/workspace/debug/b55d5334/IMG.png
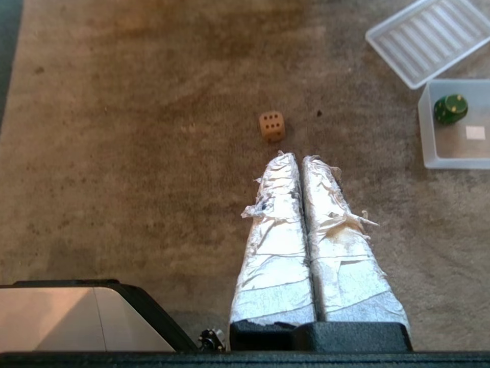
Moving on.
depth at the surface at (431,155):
655 millimetres
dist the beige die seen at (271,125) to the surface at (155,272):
391 millimetres
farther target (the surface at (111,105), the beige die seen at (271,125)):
the surface at (111,105)
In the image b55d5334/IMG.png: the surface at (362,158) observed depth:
708 millimetres
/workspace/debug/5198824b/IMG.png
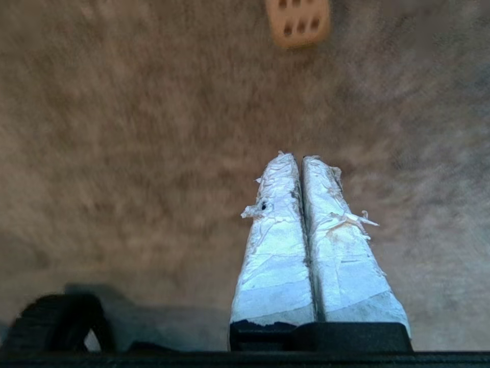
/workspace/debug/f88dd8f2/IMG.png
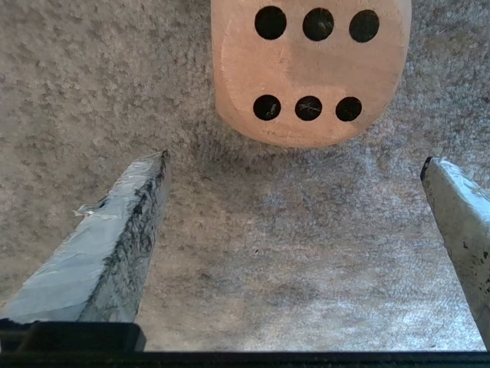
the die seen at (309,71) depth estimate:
90 millimetres
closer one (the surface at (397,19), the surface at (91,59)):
the surface at (397,19)
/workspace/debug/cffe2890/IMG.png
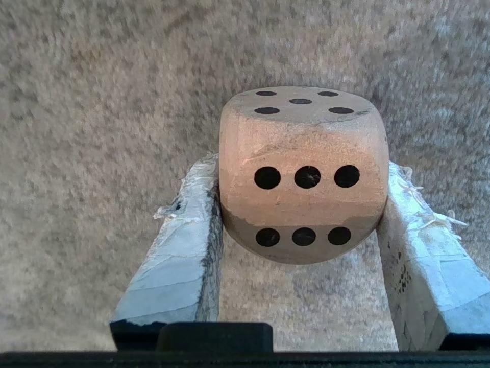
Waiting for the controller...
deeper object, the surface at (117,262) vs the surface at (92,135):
the surface at (117,262)
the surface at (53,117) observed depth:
154 millimetres
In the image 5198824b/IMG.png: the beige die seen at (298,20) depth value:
276 millimetres
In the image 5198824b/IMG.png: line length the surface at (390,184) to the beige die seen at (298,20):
214 millimetres
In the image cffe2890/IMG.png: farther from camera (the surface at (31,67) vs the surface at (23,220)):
the surface at (23,220)
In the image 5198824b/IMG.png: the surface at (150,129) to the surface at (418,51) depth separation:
67 millimetres
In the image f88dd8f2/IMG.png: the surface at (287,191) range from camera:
179 millimetres
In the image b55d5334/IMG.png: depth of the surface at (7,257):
743 millimetres
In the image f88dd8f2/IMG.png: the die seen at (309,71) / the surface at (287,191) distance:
96 millimetres
